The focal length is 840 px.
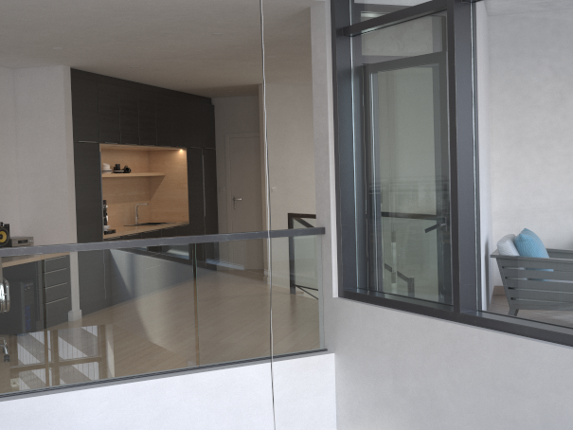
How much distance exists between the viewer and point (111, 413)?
17.2 feet

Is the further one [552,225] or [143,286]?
[143,286]

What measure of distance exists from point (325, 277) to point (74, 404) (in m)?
2.00

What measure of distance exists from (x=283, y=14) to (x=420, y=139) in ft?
5.55

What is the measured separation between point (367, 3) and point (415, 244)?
66.6 inches

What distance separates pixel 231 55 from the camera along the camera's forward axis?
27.7ft

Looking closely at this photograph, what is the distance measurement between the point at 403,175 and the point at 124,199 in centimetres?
653

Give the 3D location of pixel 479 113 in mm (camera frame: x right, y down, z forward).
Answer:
(1107, -585, 4881)

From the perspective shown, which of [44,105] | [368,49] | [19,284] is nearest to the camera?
[19,284]

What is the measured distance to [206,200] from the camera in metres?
12.7

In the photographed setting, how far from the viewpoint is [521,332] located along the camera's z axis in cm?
451

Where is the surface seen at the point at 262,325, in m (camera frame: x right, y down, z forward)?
(-0.17, 0.77, 5.87)

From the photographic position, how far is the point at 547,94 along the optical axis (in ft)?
14.6

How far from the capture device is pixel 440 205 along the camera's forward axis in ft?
17.1

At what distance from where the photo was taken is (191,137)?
12152mm

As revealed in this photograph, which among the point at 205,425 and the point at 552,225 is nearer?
the point at 552,225

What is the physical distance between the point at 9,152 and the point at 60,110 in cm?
71

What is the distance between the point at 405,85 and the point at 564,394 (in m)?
2.20

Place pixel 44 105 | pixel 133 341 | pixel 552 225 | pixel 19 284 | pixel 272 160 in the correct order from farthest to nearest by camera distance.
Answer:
pixel 272 160, pixel 44 105, pixel 133 341, pixel 19 284, pixel 552 225

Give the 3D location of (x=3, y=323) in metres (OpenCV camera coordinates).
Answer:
(-1.71, 0.65, 4.99)

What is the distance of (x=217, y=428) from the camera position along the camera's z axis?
18.4 feet

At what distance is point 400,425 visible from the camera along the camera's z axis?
5414 millimetres

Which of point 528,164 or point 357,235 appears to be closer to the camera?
point 528,164
